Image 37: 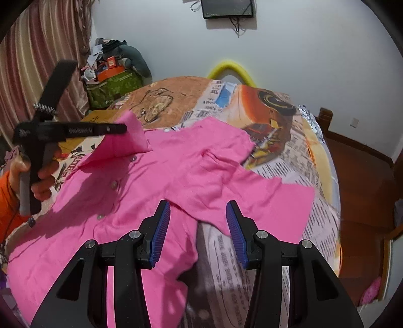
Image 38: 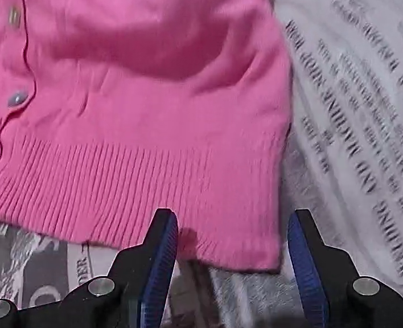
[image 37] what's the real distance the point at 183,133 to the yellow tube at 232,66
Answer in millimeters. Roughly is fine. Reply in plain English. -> Estimated: 1127 millimeters.
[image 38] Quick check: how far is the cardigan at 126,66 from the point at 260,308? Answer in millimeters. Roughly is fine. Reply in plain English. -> Around 125 millimeters.
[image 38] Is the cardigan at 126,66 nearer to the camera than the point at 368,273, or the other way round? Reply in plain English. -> The closer one is the point at 368,273.
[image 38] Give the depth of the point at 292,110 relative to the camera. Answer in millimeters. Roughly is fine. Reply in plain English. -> I'd say 133 millimeters.
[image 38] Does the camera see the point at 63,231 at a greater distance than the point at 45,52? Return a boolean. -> false
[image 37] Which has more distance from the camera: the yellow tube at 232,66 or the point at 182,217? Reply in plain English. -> The yellow tube at 232,66, by depth.
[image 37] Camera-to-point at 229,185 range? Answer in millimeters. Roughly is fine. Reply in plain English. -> It's about 211 millimeters away.
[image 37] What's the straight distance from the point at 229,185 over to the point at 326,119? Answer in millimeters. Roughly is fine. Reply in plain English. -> Around 693 millimeters, point to point.
